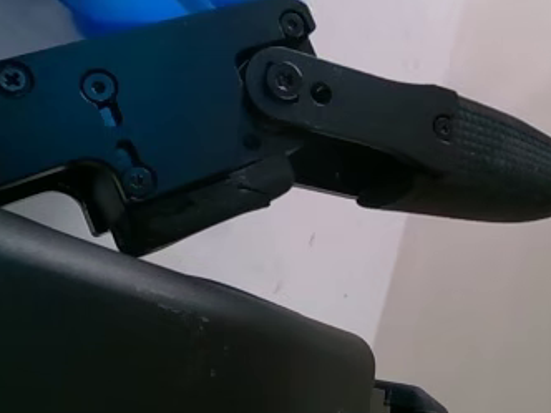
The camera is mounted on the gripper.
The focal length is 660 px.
Need the closer of the point at (x=282, y=269) and the point at (x=364, y=266) to the camera. point at (x=282, y=269)
Work out how far the point at (x=339, y=304) is from the camera's viewpoint. [centimeters] Leave out the unit. 57.7
Estimate depth: the point at (x=282, y=276). [centimeters] Leave out the unit. 47.7
Say how far the point at (x=282, y=276) is from the point at (x=364, y=266). [centimeters] Leave out the unit. 16.0
need distance the point at (x=326, y=9) to the point at (x=282, y=269)
[centimeters] Leave out the unit. 19.3
what depth is the point at (x=326, y=9) at
[centimeters] Leave out the unit. 47.2
